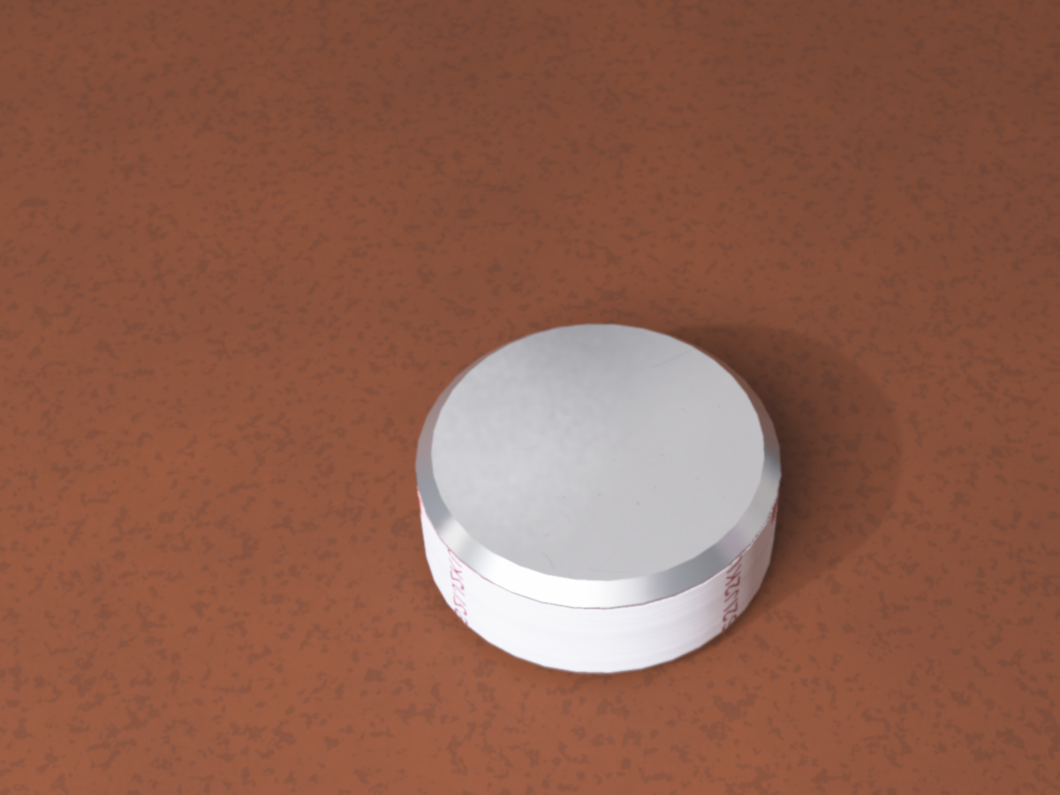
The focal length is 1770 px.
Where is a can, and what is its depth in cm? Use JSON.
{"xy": [598, 496], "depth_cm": 40.1}
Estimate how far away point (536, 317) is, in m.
0.487
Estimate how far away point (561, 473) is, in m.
0.406
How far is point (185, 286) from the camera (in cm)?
50.0
